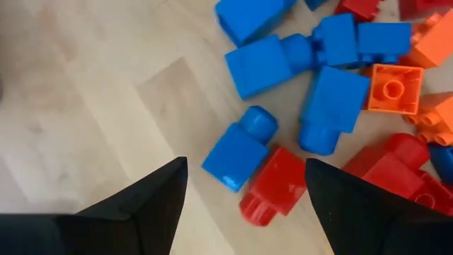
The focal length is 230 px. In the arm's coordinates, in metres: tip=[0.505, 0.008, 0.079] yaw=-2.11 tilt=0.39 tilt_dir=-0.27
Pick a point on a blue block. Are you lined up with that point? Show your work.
Blue block: at (441, 152)
Spot straight below the gripper: (251, 158)
Offset right in the picture ≈ 0.137 m
Offset up in the picture ≈ 0.004 m
Picture right, in the arm's axes = (cos(yaw), sin(yaw)) = (cos(-2.11), sin(-2.11)) = (-0.513, -0.858)
Picture up, in the arm's axes = (-sin(yaw), cos(yaw)) = (0.858, -0.513)
Move = offset right × picture right + offset up × picture up = 0.137 × (-0.513, -0.858) + 0.004 × (0.858, -0.513) = (-0.067, -0.120) m
Goal = tip + move = (0.505, 0.008) + (-0.067, -0.120) = (0.438, -0.112) m
Distance to move = √((-0.067)² + (-0.120)²) = 0.137 m
Lined up (within 0.02 m)? 0.137 ≥ 0.02, so no
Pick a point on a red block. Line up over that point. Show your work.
Red block: at (277, 186)
Spot straight below the gripper: (251, 158)
Offset right in the picture ≈ 0.018 m
Offset up in the picture ≈ -0.019 m
Picture right, in the arm's axes = (cos(yaw), sin(yaw)) = (cos(-2.11), sin(-2.11)) = (-0.513, -0.858)
Picture up, in the arm's axes = (-sin(yaw), cos(yaw)) = (0.858, -0.513)
Move = offset right × picture right + offset up × picture up = 0.018 × (-0.513, -0.858) + (-0.019) × (0.858, -0.513) = (-0.026, -0.006) m
Goal = tip + move = (0.505, 0.008) + (-0.026, -0.006) = (0.479, 0.002) m
Distance to move = √((-0.026)² + (-0.006)²) = 0.027 m
Already lined up (within 0.02 m)? 0.027 ≥ 0.02, so no
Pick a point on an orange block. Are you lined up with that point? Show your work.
Orange block: at (393, 95)
Spot straight below the gripper: (251, 158)
Offset right in the picture ≈ 0.102 m
Offset up in the picture ≈ 0.044 m
Picture right, in the arm's axes = (cos(yaw), sin(yaw)) = (cos(-2.11), sin(-2.11)) = (-0.513, -0.858)
Picture up, in the arm's axes = (-sin(yaw), cos(yaw)) = (0.858, -0.513)
Move = offset right × picture right + offset up × picture up = 0.102 × (-0.513, -0.858) + 0.044 × (0.858, -0.513) = (-0.015, -0.110) m
Goal = tip + move = (0.505, 0.008) + (-0.015, -0.110) = (0.490, -0.102) m
Distance to move = √((-0.015)² + (-0.110)²) = 0.111 m
Lined up (within 0.02 m)? 0.111 ≥ 0.02, so no
